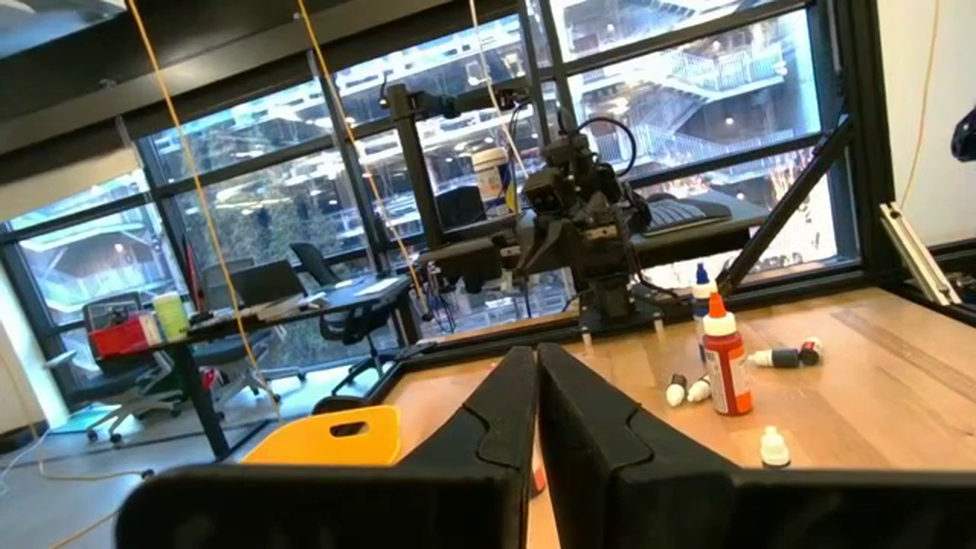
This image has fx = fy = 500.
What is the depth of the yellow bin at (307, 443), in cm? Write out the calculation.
Physical size: about 12.8 cm
Opposite edges: (270, 435), (398, 435)
Size in the image = 398 - 270 = 128 px
Depth = focal length * physical size / size in the image = 500 * 12.8 / 128 = 50.0 cm
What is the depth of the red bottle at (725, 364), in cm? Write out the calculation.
Physical size: about 11.7 cm
Opposite edges: (714, 293), (734, 415)
Size in the image = sqrt((734 - 714)^2 + (415 - 293)^2) = 124 px
Depth = focal length * physical size / size in the image = 500 * 11.7 / 124 = 47.2 cm
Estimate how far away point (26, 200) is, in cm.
357.7
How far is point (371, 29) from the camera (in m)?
3.121
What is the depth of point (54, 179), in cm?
350.8
